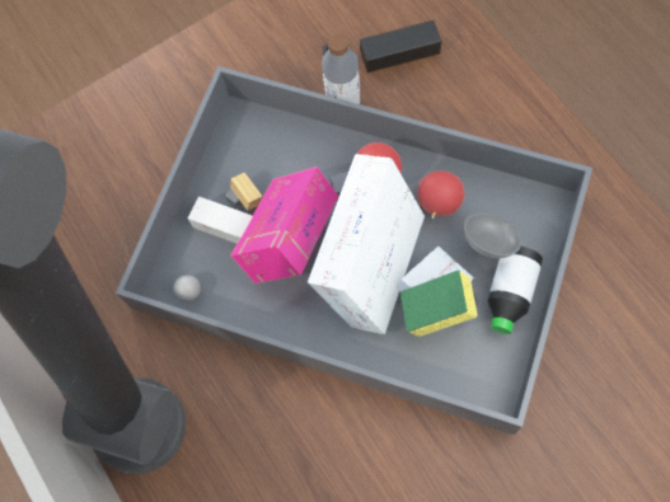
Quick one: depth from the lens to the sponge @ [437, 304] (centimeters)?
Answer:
111.1
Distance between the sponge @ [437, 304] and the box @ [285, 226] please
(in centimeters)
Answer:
23.5
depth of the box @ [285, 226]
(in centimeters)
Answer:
113.1
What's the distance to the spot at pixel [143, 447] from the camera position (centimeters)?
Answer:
104.2
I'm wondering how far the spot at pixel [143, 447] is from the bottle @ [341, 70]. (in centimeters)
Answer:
60.9
